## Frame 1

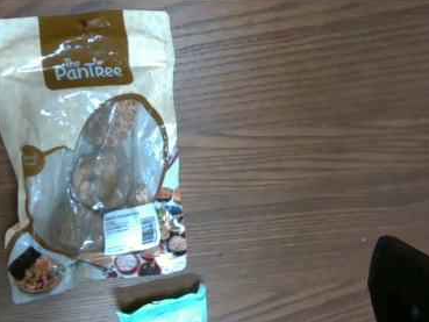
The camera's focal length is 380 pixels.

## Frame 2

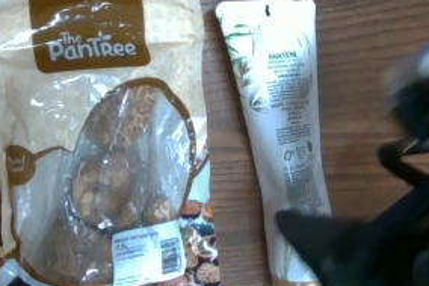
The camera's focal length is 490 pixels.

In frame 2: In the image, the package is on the left.
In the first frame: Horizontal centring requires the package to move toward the right.
